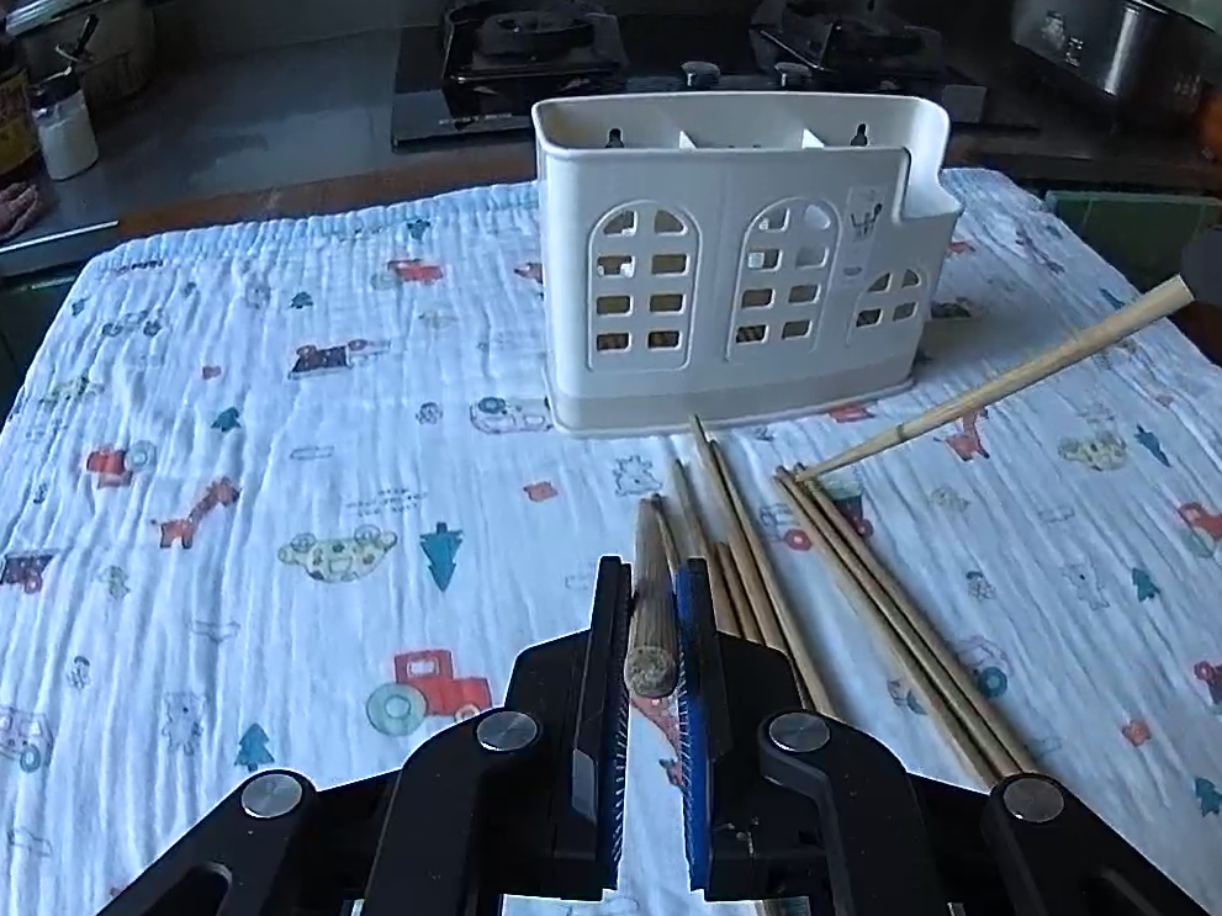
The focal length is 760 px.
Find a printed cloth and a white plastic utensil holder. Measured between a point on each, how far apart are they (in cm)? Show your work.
Printed cloth: at (254, 531), depth ~ 29.6 cm
White plastic utensil holder: at (747, 266), depth ~ 31.0 cm
Difference across the image ~ 24.1 cm
Depth difference = 31.0 - 29.6 = 1.4 cm
Total distance = sqrt(difference across the image**2 + depth difference**2) = sqrt(24.1**2 + 1.4**2) = 24.1 cm
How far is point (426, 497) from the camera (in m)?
0.319
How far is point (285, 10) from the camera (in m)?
0.882
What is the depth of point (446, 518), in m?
0.309
